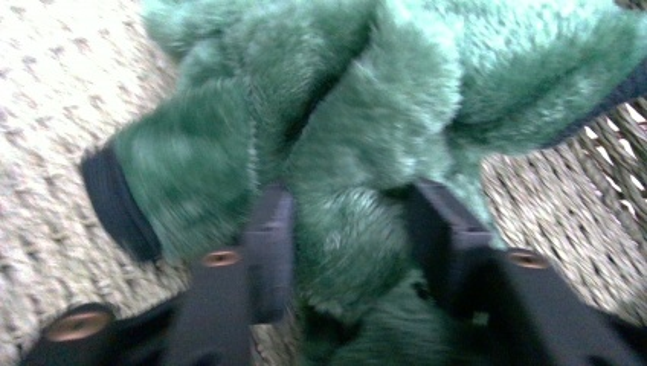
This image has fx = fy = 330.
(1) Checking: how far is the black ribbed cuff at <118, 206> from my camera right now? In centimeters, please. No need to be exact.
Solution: 10 cm
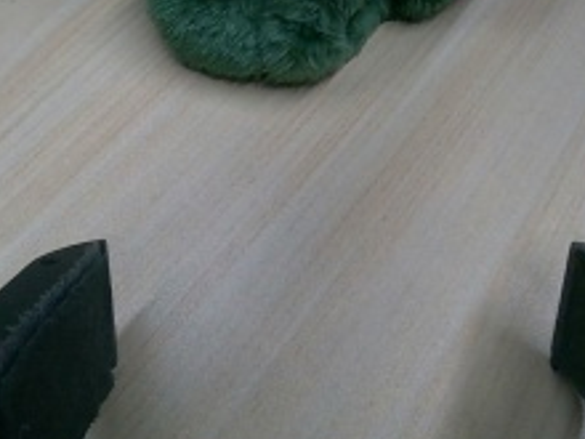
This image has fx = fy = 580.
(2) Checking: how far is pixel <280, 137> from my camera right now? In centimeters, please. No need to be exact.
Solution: 13 cm
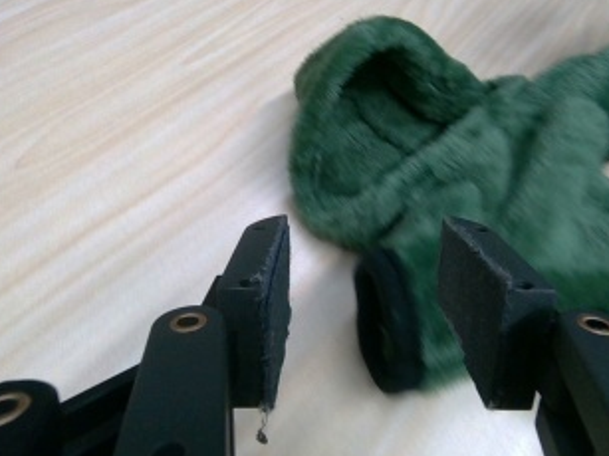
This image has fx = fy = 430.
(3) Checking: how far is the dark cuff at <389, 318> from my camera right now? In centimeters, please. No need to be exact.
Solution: 14 cm
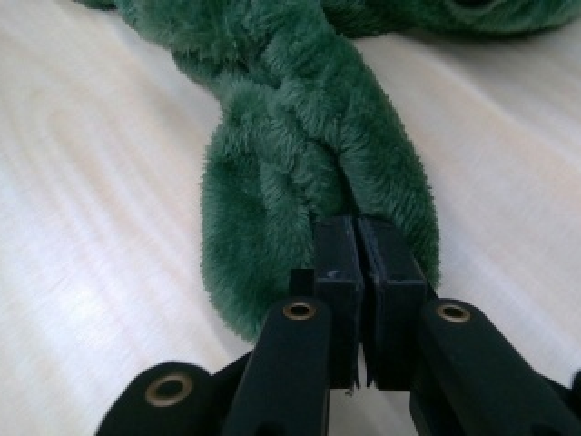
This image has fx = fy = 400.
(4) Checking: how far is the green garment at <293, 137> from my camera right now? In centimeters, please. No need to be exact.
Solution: 9 cm
